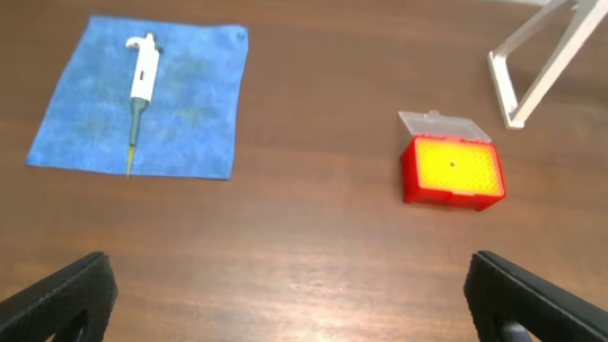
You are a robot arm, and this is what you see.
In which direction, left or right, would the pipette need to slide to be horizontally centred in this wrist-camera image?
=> Right
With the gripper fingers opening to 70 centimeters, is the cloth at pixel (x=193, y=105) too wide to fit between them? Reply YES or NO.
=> NO
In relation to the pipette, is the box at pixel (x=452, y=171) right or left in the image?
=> Right
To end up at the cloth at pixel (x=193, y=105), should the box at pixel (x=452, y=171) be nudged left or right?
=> Left
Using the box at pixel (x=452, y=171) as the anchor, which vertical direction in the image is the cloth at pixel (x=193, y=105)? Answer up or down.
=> Up
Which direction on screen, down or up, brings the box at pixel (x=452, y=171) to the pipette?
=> Up
